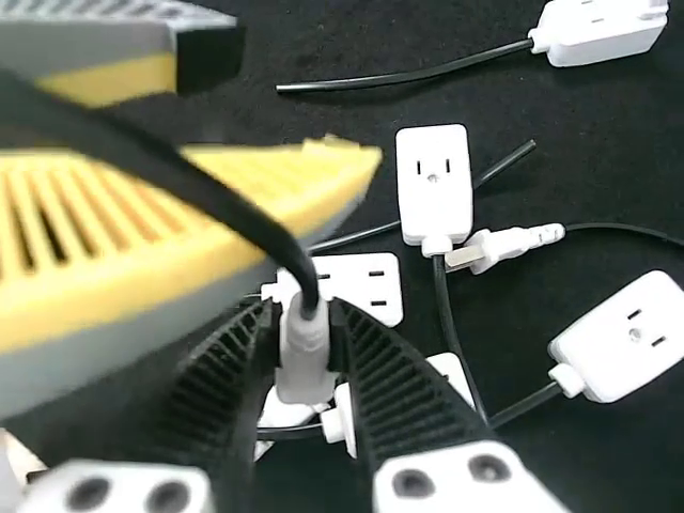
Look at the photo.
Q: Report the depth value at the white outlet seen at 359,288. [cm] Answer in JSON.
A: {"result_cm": 19.5}
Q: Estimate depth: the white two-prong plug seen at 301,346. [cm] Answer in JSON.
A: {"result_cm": 11.6}
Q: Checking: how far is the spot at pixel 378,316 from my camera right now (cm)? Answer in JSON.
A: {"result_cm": 19.0}
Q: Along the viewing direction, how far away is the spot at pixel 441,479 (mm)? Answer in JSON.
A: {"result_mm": 75}
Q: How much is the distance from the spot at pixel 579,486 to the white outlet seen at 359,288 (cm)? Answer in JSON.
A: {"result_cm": 10.9}
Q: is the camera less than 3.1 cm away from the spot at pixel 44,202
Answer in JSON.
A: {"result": false}
